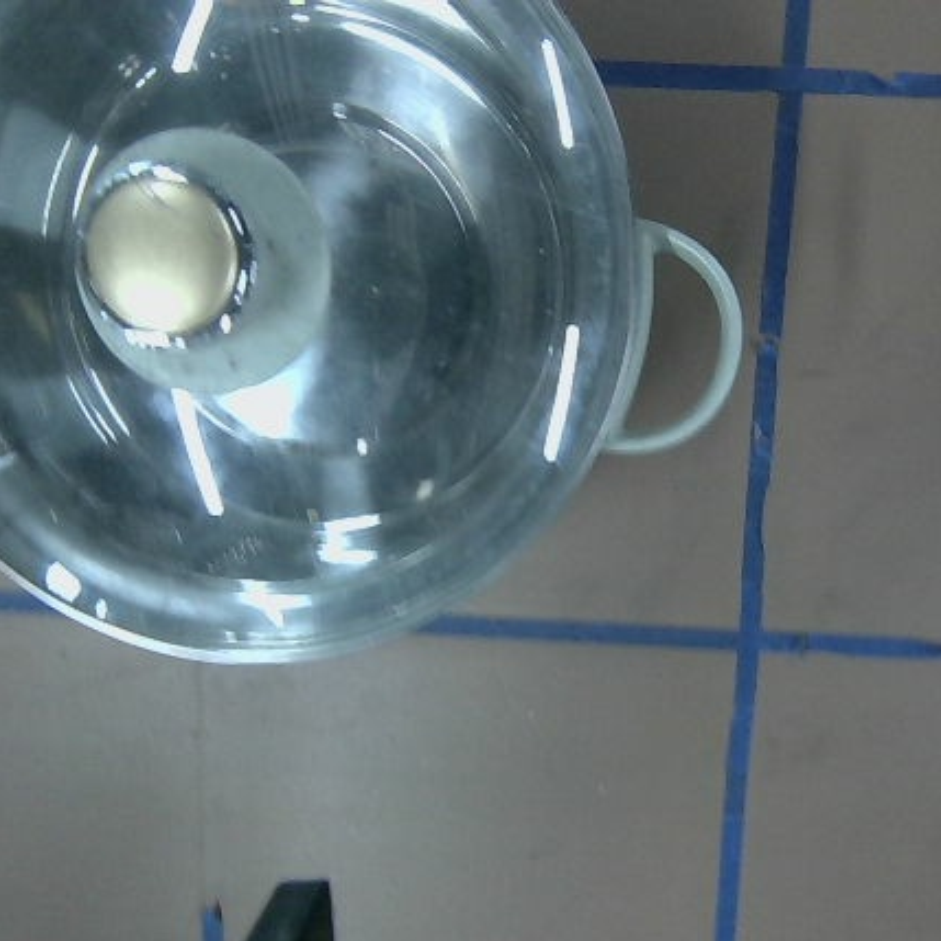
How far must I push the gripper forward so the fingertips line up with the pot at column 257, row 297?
About 4.3 inches
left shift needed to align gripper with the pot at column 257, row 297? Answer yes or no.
Yes
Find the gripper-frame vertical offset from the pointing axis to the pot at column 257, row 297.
Up by 4.1 inches
